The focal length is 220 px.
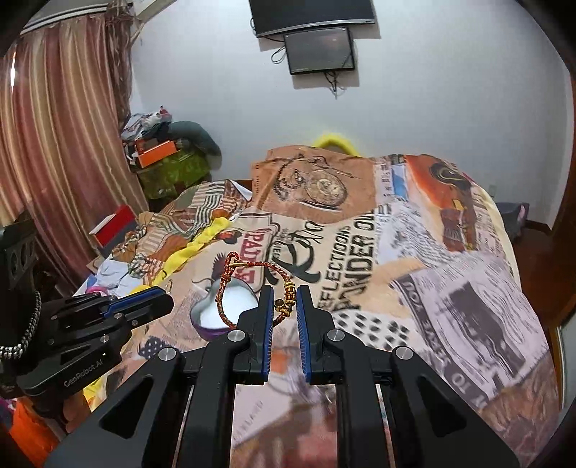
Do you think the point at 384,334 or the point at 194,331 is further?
the point at 194,331

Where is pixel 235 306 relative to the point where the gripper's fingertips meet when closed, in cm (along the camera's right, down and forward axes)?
(-6.4, 5.9, 16.9)

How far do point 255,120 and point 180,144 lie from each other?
1.901 ft

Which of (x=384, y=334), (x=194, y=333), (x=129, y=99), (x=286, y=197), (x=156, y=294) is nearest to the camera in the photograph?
(x=156, y=294)

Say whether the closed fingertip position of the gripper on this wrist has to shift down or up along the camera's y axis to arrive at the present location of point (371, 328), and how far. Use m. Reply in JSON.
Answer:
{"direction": "down", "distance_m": 0.063}

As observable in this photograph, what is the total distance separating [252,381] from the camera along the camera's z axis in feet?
0.22

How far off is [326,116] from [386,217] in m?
1.11

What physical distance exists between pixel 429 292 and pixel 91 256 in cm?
191.8

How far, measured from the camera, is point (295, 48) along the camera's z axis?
95.8cm

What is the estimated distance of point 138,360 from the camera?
249mm

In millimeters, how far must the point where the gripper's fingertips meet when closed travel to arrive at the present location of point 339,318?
136

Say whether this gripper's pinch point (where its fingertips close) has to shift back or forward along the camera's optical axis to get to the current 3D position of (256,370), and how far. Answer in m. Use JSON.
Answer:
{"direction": "back", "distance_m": 0.063}

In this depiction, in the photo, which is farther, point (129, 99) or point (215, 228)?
point (129, 99)

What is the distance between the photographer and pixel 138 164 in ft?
4.51

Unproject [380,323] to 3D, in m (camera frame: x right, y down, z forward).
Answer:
(0.112, 0.096, 0.219)

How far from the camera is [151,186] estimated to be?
1540mm

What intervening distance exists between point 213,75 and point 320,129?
909mm

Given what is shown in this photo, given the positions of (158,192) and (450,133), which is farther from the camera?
(158,192)

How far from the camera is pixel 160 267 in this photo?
674 mm

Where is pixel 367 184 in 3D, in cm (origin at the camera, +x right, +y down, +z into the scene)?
(27.9, -17.2, 66.8)

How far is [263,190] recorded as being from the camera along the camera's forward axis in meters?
0.62

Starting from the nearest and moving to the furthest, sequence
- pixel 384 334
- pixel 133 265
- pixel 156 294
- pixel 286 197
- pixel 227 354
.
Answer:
pixel 227 354 < pixel 156 294 < pixel 384 334 < pixel 286 197 < pixel 133 265

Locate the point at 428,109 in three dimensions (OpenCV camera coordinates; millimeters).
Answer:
(900, -785, 961)

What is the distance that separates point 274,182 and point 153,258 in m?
0.51

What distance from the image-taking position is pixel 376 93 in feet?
3.42

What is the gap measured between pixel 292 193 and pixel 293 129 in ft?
3.26

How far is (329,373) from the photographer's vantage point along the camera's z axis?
66 mm
